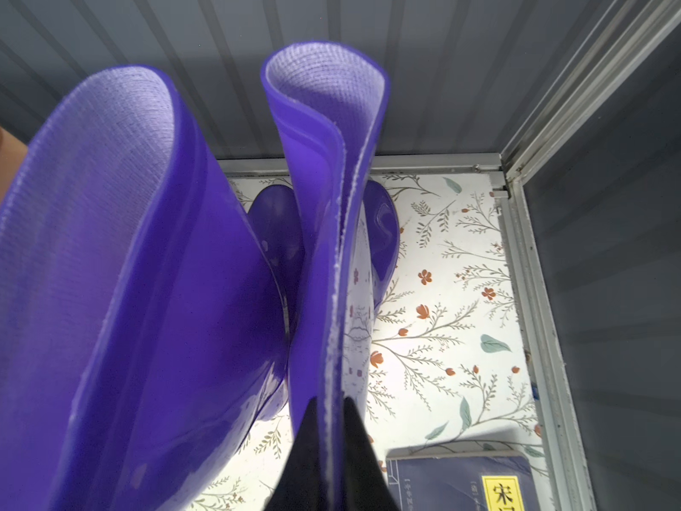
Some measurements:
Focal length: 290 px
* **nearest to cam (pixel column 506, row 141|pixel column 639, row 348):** pixel column 639, row 348
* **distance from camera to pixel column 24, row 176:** 0.088 meters
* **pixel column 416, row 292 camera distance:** 0.344 meters
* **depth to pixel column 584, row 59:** 0.284 meters
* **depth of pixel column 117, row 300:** 0.076 meters
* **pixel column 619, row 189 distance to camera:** 0.280 meters
